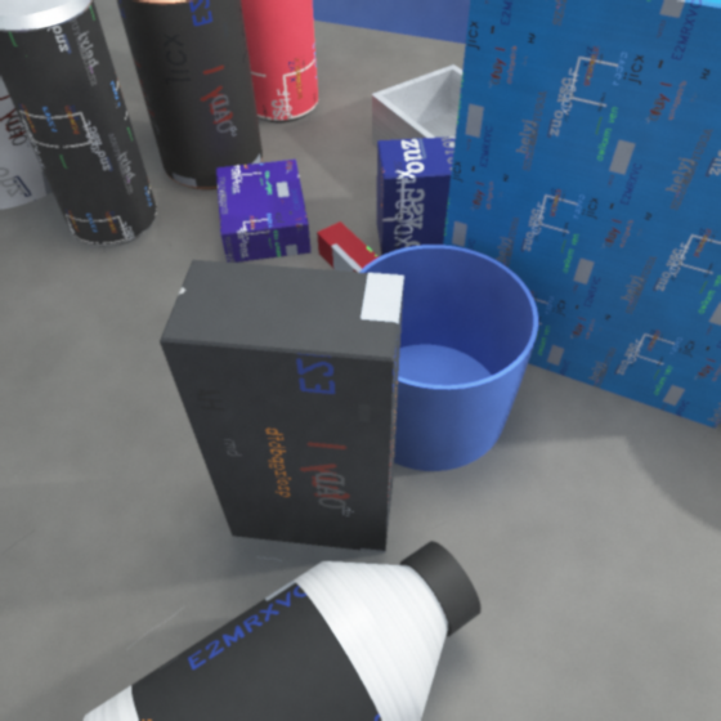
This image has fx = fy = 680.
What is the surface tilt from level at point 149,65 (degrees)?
89
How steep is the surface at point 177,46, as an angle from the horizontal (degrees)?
90
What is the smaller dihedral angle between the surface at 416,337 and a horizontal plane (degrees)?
85
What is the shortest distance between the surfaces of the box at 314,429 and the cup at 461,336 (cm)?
0.7
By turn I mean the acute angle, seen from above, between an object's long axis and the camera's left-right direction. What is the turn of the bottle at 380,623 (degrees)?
34
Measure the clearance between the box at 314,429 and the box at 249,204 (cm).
13.7
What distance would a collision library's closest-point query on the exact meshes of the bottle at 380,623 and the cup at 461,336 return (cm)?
4.7
